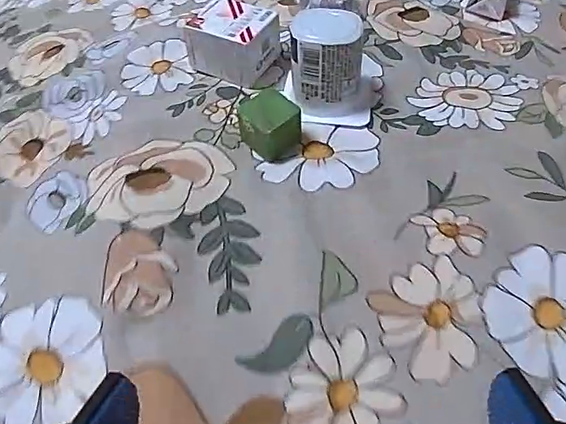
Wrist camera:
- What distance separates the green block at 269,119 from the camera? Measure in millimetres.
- approx. 294 millimetres
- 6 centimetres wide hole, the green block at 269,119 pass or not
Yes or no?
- yes
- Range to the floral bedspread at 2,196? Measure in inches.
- approx. 11.5 inches
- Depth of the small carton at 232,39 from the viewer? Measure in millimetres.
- approx. 315 millimetres
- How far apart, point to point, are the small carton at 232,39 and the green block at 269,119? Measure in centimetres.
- approx. 7.4 centimetres
